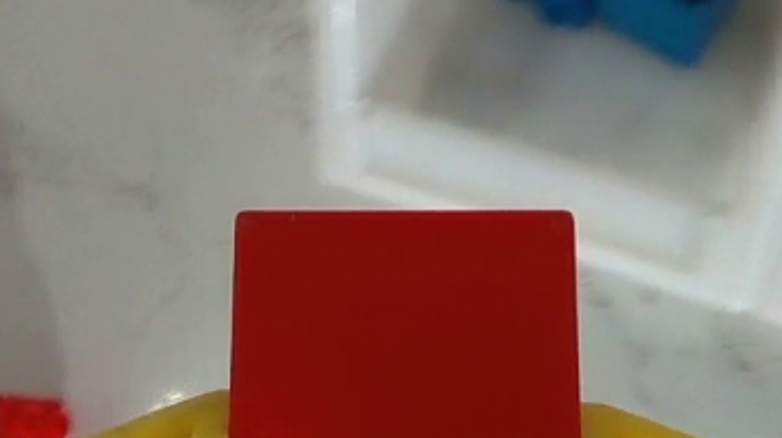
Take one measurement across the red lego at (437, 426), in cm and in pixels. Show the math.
Actual span ≈ 3.0 cm
Edges: (231, 426), (579, 426)
Span in the image = 579 − 231 = 348 px
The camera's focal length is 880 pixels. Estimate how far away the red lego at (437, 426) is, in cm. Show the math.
Distance from the camera = focal length × actual span / span in the image = 880 × 3.0 / 348 = 7.6 cm
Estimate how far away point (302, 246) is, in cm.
8.1
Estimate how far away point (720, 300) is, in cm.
21.2
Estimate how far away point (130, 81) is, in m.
0.313
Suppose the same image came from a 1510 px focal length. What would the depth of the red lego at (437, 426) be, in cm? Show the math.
Distance from the camera = focal length × actual span / span in the image = 1510 × 3.0 / 348 = 13.0 cm
